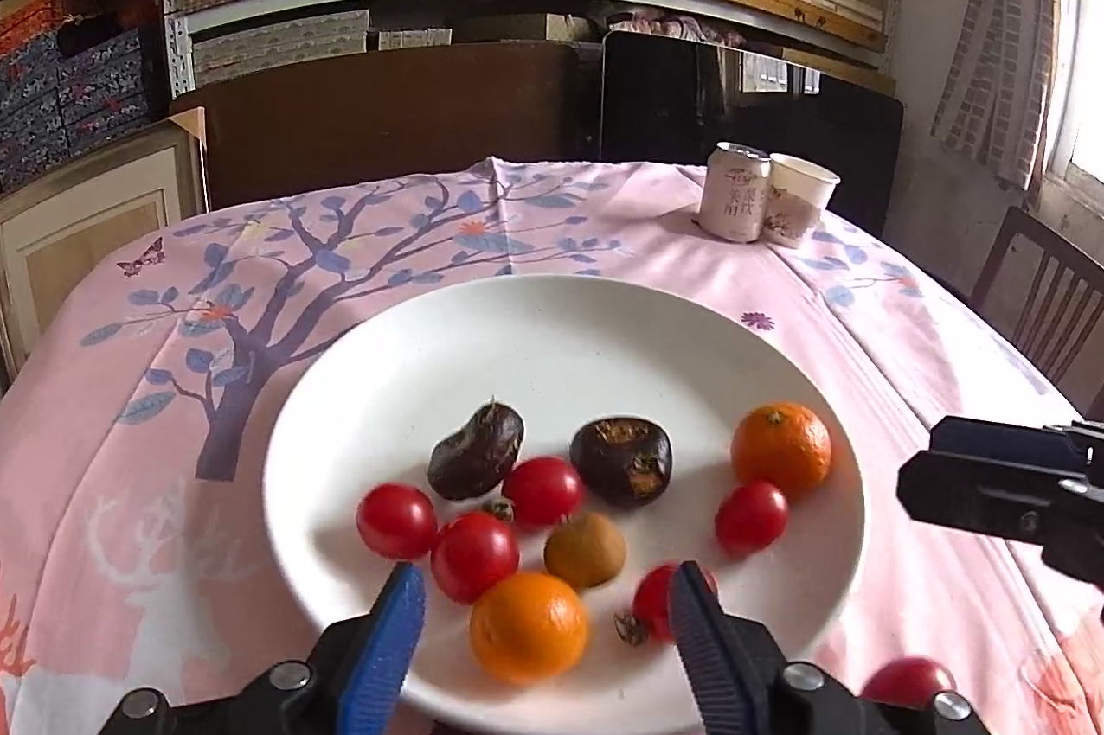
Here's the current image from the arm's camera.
If the paper cup seen at column 800, row 187 tows the dark wrinkled fruit seen at column 473, row 460 behind it, which way is the pair heading in the image, right or left? Right.
Suppose a light puff of air blows the paper cup seen at column 800, row 187 slightly toward the camera's right. Do the paper cup seen at column 800, row 187 and the dark wrinkled fruit seen at column 473, row 460 end up further apart or closer together? Further apart.
If a photographer sorted just the dark wrinkled fruit seen at column 473, row 460 and the paper cup seen at column 800, row 187 into near and far layers, would the paper cup seen at column 800, row 187 go in the background or the foreground? The background.
